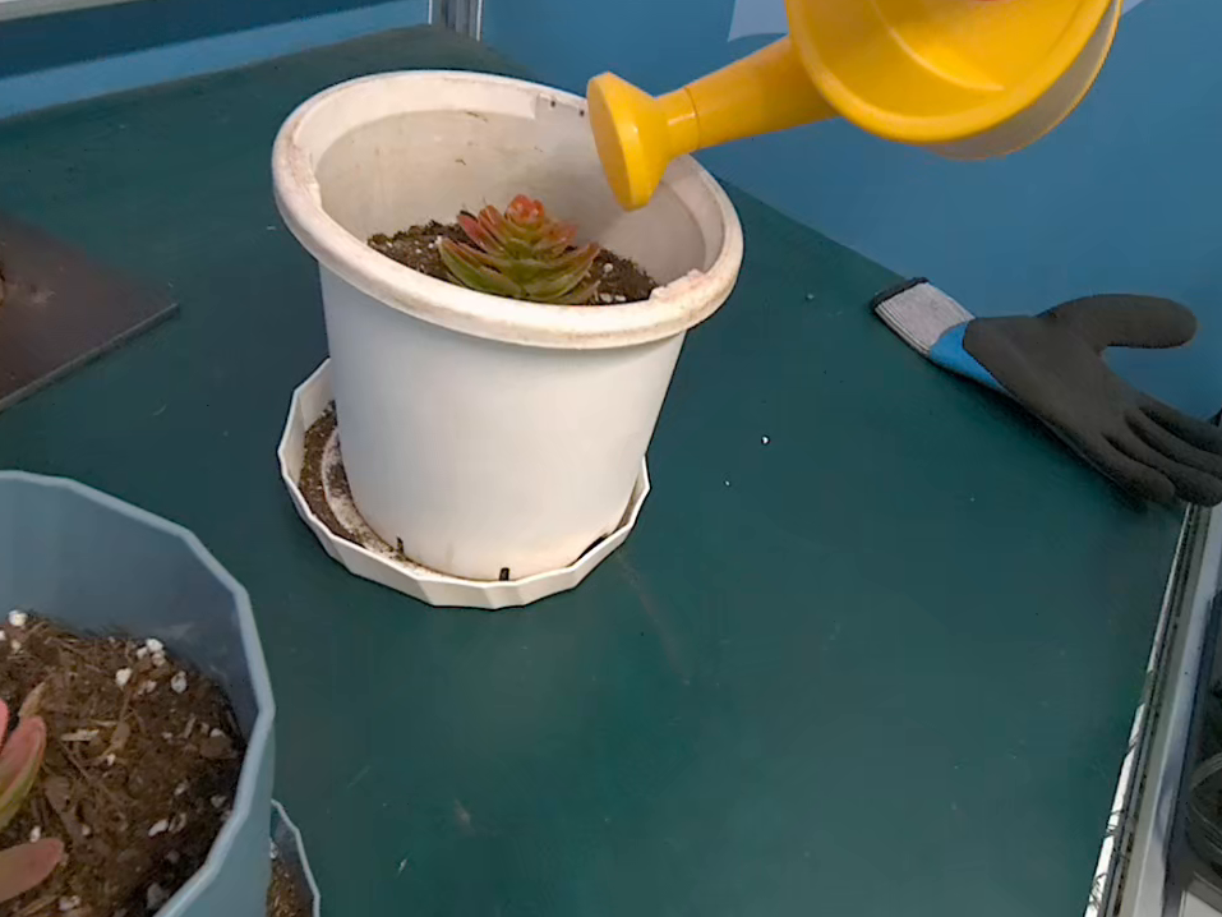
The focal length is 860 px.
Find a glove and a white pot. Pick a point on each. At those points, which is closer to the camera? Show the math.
Glove: pixel (1147, 447), depth: about 52.2 cm
White pot: pixel (499, 400), depth: about 28.7 cm
Comparison: 28.7 < 52.2
Closer: white pot
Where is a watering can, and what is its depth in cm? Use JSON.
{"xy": [950, 22], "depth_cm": 24.0}
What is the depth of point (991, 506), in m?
0.487
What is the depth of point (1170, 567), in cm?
49.0
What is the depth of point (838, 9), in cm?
24.9
